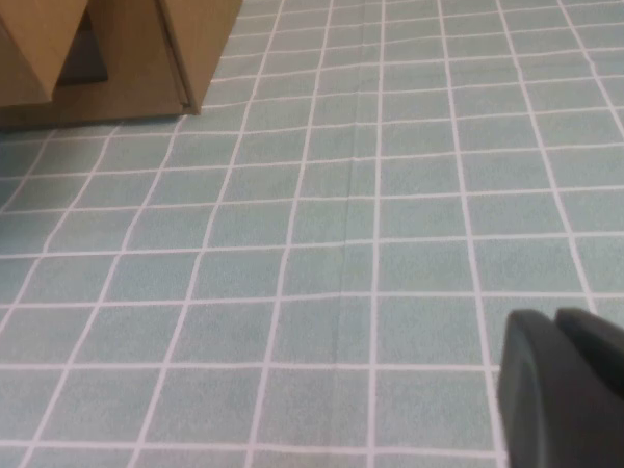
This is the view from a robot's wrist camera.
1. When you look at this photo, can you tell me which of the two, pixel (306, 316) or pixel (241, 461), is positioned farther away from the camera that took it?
Pixel (306, 316)
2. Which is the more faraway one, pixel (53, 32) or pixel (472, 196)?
Pixel (472, 196)
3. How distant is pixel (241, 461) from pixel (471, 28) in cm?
36.3 centimetres
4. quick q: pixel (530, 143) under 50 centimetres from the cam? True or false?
True
